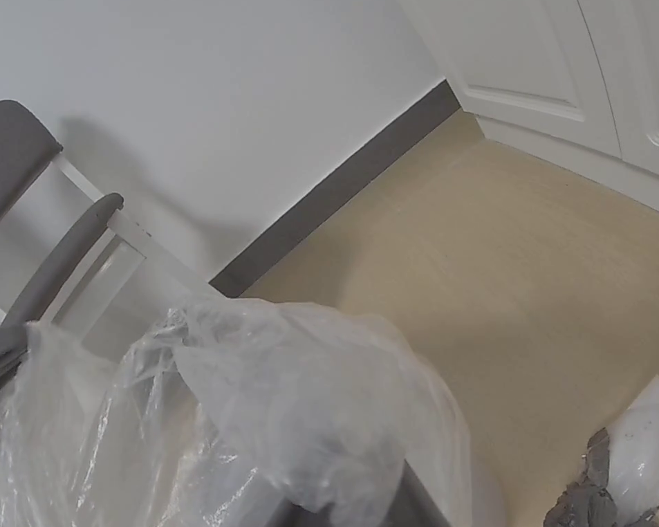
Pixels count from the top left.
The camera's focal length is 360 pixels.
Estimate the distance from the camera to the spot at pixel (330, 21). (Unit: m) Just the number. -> 0.727
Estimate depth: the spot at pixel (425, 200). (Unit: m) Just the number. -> 0.740
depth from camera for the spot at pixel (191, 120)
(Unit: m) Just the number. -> 0.774
